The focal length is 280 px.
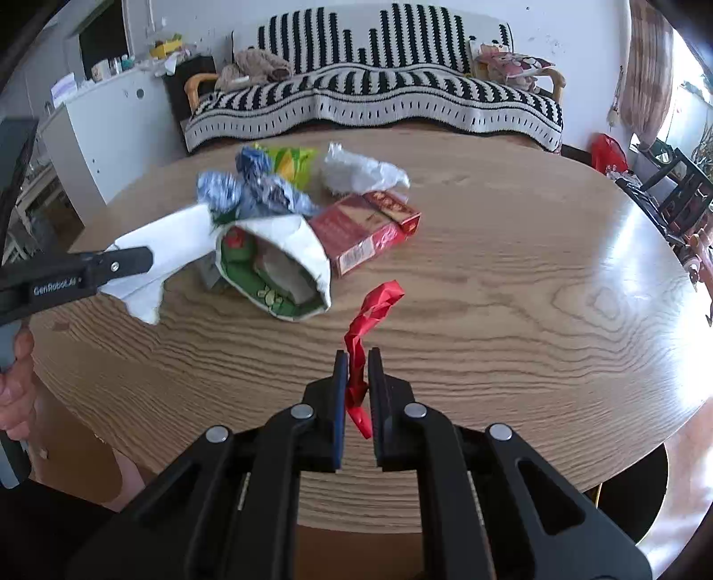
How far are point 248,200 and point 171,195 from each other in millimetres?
265

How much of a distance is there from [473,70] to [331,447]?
162.0 cm

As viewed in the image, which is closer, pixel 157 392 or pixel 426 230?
pixel 157 392

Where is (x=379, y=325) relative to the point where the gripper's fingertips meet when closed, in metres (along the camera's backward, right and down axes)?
(-0.053, 0.014, -0.015)

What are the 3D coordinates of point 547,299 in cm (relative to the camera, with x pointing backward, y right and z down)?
(-18.4, 15.5, 0.6)

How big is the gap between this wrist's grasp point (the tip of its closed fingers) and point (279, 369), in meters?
0.064

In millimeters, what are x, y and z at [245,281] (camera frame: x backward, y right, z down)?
(-192, -83, -8)

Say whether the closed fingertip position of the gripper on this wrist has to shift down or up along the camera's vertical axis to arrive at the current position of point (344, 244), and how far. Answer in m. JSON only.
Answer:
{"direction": "up", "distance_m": 0.073}

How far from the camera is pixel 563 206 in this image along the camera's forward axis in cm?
27.0

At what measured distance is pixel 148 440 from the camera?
12.9cm

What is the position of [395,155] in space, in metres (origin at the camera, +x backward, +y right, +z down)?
(-0.350, 0.054, -0.194)

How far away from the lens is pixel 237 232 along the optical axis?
0.556 ft

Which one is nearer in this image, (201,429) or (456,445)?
(456,445)

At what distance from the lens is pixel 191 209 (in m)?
0.184

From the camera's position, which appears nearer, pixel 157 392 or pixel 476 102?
pixel 157 392

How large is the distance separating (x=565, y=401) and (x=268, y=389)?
0.643 feet

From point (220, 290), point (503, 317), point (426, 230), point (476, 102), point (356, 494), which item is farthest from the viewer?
point (476, 102)

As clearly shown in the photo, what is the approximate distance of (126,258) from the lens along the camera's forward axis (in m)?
0.132

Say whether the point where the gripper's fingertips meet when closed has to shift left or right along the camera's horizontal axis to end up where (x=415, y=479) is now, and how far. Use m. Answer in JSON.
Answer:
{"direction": "right", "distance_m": 0.030}

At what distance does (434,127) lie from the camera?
2.853 ft

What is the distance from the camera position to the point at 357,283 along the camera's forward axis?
0.675ft

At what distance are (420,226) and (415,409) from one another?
19.7cm

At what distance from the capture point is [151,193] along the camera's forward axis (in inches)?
14.73

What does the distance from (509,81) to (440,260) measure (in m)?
1.239

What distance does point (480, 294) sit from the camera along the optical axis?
19.3 centimetres

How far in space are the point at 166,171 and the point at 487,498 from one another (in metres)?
0.667

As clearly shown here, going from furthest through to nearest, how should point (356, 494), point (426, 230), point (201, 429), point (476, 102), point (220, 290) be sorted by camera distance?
point (476, 102) > point (426, 230) > point (220, 290) > point (201, 429) > point (356, 494)
